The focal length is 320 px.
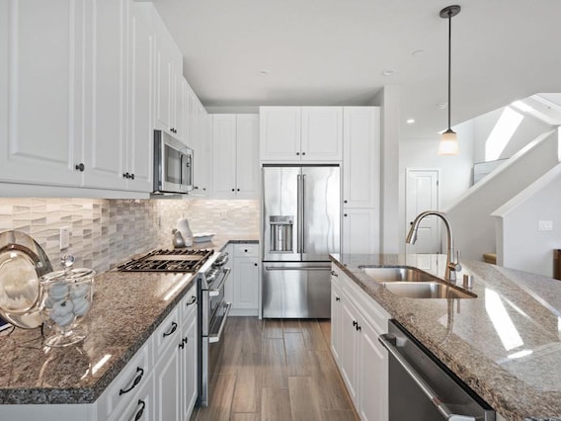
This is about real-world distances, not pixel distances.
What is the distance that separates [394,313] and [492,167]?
7.22 metres

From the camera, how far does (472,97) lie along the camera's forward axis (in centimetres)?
402

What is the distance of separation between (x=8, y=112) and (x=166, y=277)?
124 centimetres

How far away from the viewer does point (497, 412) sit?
2.41ft

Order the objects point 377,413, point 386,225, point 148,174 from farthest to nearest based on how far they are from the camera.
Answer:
1. point 386,225
2. point 148,174
3. point 377,413

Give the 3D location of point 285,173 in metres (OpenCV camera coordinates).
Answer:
(0.07, -0.43, 3.69)

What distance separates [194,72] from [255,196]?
156 centimetres

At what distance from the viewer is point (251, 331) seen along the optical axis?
11.1 feet

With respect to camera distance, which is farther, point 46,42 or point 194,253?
point 194,253

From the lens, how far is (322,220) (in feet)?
12.1

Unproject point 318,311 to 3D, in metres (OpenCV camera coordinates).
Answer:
(0.45, 1.19, 3.70)

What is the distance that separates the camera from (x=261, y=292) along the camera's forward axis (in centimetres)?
375

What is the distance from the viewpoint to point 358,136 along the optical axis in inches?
148

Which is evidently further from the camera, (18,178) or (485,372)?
(18,178)

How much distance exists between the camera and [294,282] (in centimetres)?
371

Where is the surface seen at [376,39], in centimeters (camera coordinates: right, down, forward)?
(80, -143, 262)

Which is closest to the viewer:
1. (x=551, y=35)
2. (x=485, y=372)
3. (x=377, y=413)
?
(x=485, y=372)

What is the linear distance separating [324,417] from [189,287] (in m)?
1.22

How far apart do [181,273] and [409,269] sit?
4.99 feet

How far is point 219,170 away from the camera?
405cm

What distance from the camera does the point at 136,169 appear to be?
1.81 m

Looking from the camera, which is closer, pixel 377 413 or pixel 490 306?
pixel 490 306

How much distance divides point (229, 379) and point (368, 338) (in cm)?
134
